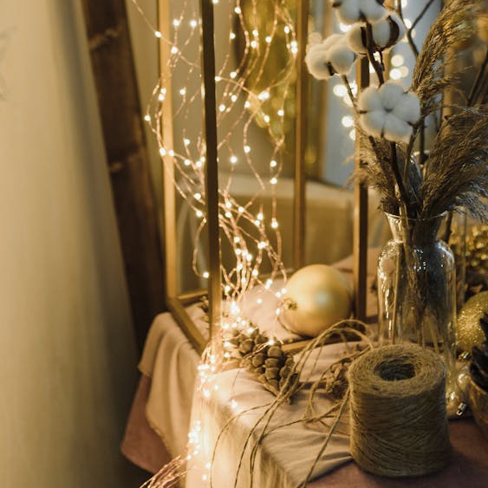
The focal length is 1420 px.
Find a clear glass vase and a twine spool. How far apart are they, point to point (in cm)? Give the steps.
Clear glass vase: at (420, 292), depth ≈ 129.7 cm
Twine spool: at (399, 412), depth ≈ 117.9 cm
Difference in the image plane ≈ 8.5 cm
Depth difference = 129.7 - 117.9 = 11.8 cm
Straight-line distance = √(difference in the image plane² + depth difference²) = √(8.5² + 11.8²) = 14.5 cm
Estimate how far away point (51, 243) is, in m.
1.670
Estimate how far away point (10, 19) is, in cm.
156.2
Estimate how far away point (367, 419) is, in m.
1.198
